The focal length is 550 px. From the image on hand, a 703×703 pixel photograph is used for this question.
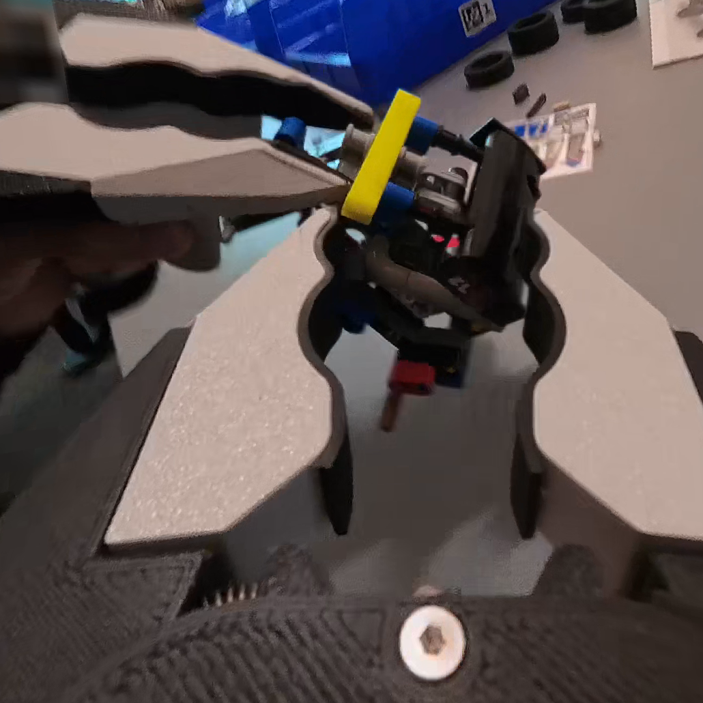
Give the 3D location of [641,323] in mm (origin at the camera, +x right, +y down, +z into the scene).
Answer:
(49, -5, 87)

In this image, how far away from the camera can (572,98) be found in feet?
1.142

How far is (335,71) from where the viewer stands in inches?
19.78

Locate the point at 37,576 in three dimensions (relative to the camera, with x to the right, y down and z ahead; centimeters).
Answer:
(-3.2, 2.2, 6.8)

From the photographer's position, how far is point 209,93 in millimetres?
166

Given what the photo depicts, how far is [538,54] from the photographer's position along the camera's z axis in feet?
1.403

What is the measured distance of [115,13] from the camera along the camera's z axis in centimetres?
17.7

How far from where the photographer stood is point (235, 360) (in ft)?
0.295

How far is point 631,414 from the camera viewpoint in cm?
7.4

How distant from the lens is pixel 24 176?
0.145m

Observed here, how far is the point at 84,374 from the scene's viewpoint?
1993 millimetres

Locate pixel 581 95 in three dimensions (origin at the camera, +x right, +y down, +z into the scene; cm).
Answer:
(16.1, -18.0, 34.4)

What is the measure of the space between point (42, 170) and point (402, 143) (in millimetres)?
92
